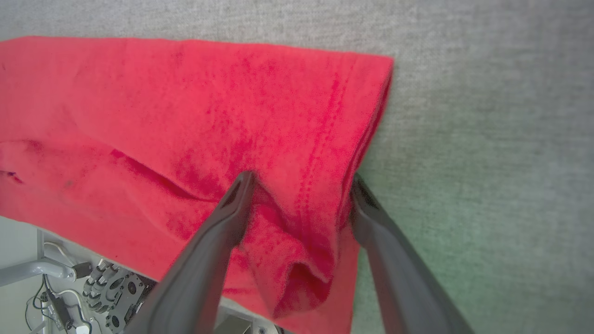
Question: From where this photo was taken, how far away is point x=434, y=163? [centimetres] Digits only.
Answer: 8.4

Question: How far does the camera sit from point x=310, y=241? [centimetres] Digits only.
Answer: 9.5

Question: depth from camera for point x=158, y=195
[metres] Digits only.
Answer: 0.117

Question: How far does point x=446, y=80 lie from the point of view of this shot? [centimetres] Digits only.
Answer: 7.8

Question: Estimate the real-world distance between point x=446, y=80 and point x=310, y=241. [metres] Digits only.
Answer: 0.079

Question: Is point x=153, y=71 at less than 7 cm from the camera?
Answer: no

